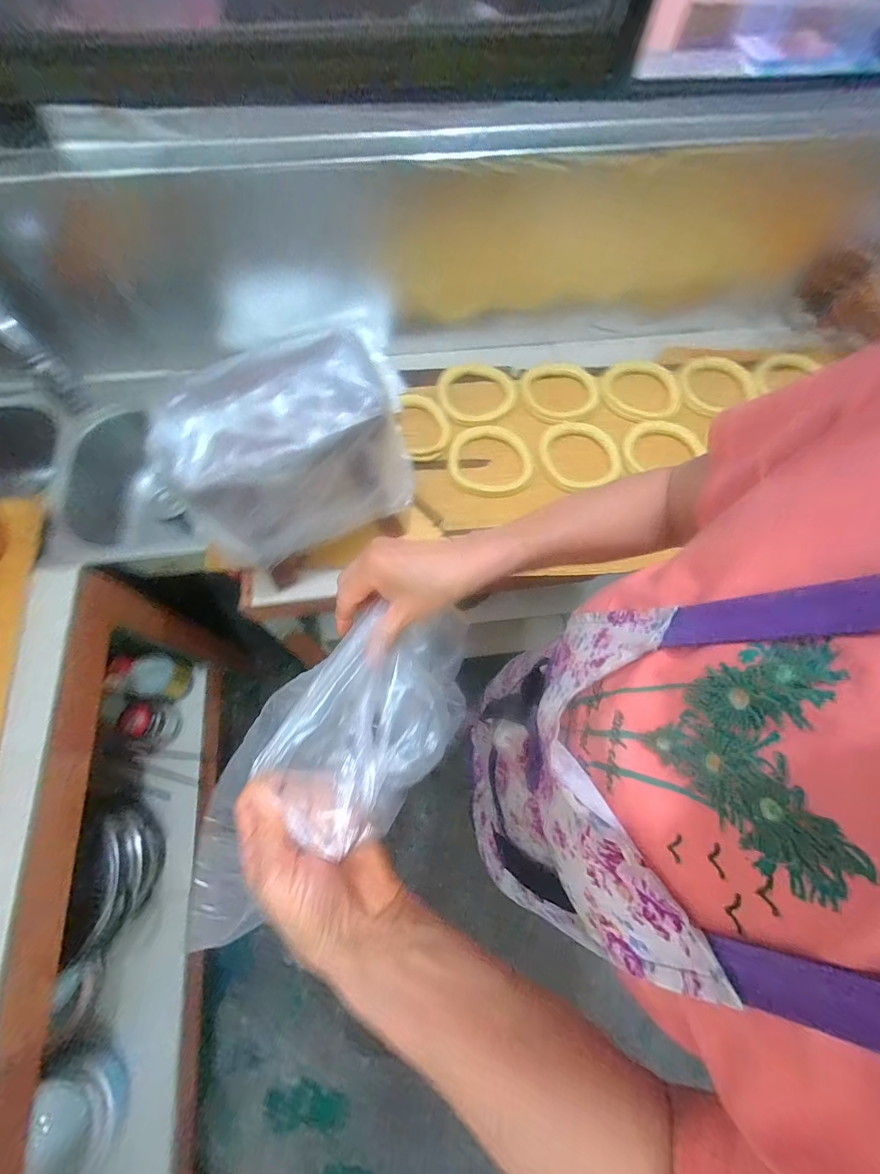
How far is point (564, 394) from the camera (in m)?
0.798
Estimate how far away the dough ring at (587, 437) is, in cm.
76.7
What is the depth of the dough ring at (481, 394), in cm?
81.1
